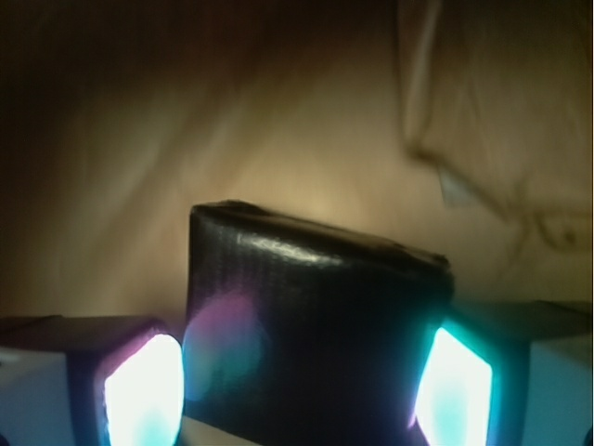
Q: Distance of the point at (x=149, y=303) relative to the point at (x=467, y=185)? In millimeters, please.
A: approx 91 millimeters
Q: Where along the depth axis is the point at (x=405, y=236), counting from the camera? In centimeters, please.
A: Roughly 7.5 centimeters.
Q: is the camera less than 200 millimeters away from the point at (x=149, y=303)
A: Yes
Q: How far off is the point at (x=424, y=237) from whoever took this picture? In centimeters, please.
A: 7.4 centimeters.
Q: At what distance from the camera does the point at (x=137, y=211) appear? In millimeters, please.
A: I'd estimate 91 millimeters.
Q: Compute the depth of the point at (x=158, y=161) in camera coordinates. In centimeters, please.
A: Its depth is about 9.0 centimeters.
